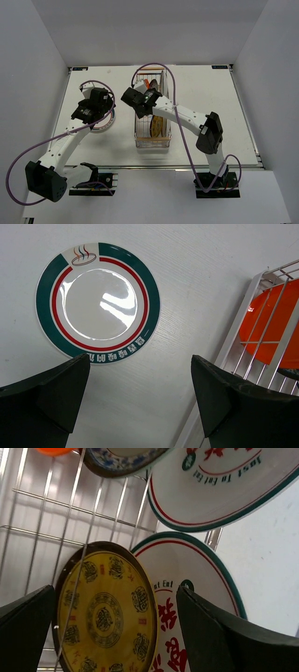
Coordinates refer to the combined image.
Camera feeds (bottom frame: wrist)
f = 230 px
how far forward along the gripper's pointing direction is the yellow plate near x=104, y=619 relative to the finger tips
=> about 1.0 in
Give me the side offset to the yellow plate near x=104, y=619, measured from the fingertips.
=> left by 0.6 in
